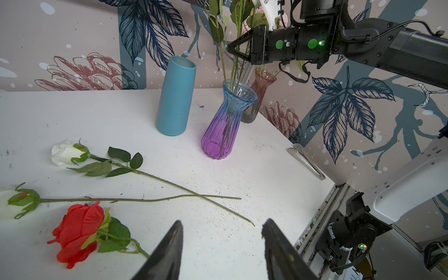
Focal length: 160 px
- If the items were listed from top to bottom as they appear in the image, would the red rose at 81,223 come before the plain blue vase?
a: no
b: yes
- a
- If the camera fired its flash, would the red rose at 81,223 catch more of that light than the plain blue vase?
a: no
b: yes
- b
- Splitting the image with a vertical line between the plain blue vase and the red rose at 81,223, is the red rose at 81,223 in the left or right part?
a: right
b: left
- b
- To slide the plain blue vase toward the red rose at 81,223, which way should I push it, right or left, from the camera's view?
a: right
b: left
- b
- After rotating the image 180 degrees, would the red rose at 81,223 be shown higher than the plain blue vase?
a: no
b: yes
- b
